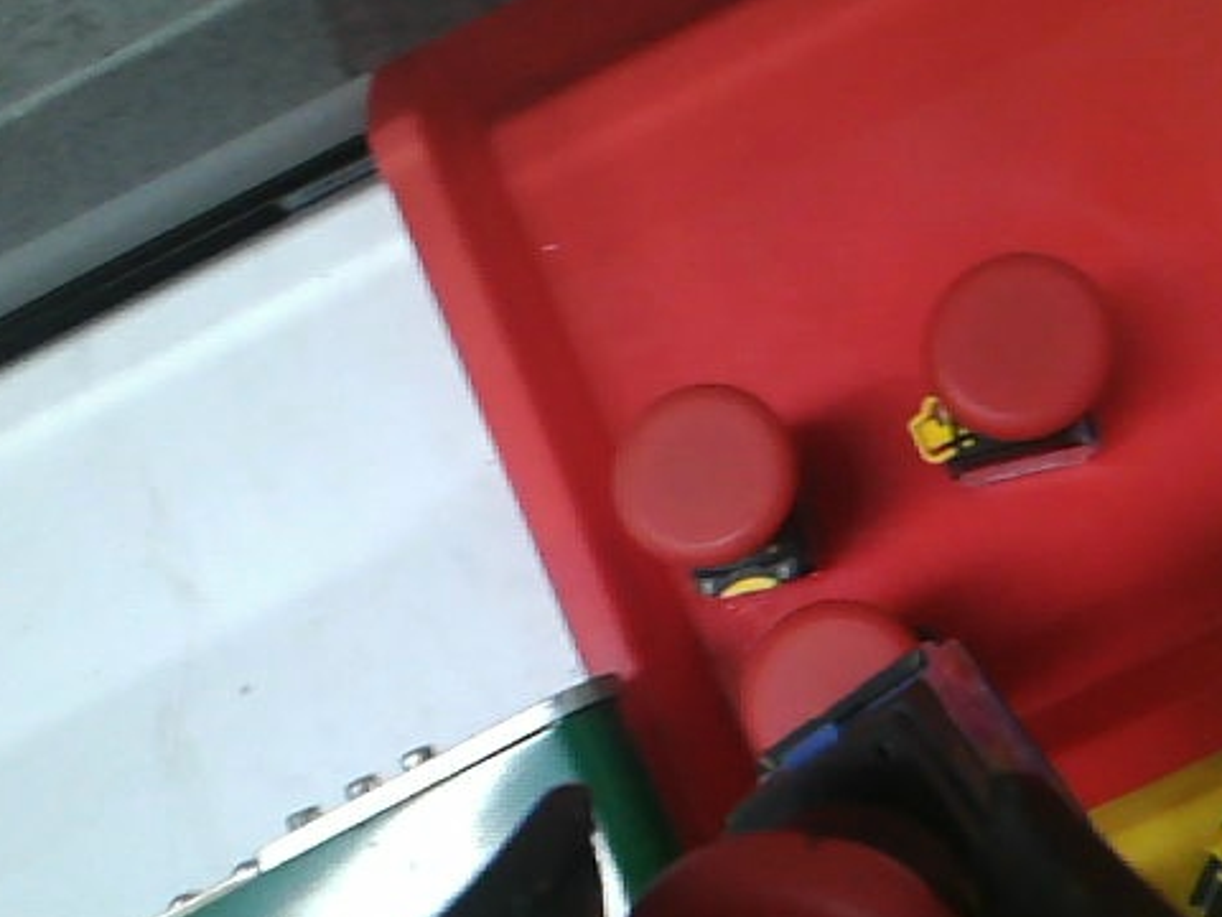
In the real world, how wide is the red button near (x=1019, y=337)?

Approximately 3.7 centimetres.

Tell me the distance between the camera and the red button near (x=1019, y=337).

Approximately 25.4 centimetres.

